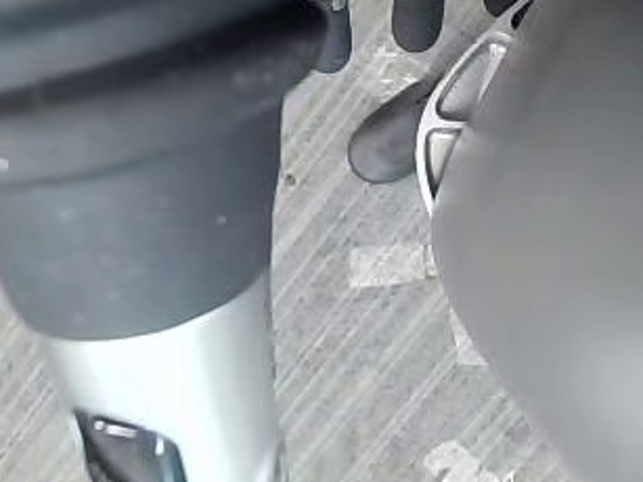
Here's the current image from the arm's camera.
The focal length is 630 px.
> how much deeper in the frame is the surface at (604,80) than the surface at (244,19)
1.7 inches
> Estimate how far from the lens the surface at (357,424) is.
27.7 inches
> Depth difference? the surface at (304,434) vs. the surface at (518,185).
23.9 inches
